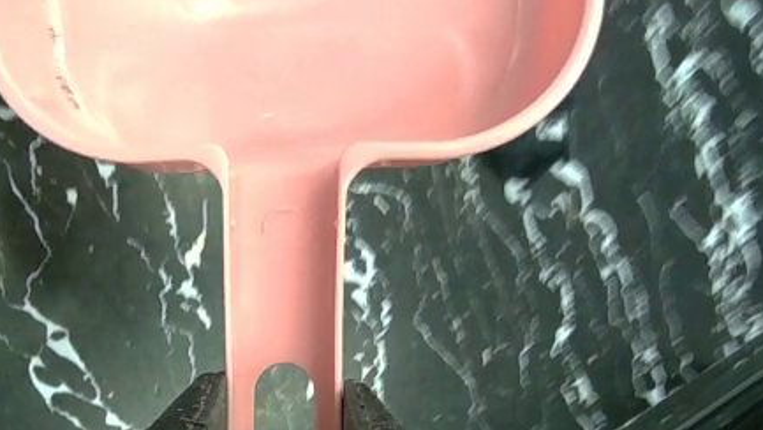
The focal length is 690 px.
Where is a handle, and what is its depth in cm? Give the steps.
Position in the image: (284, 214)
Edges: (227, 352), (340, 350)
Size in pixels = √((340 − 227)² + (352 − 350)²) = 113 px
Physical size ≈ 2.3 cm
Depth = focal length × physical size / size in pixels = 690 × 2.3 / 113 = 14.0 cm
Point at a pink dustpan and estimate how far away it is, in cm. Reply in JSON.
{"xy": [284, 37], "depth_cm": 16.5}
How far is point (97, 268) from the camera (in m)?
0.331
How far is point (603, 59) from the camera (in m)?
0.463
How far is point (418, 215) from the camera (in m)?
0.403
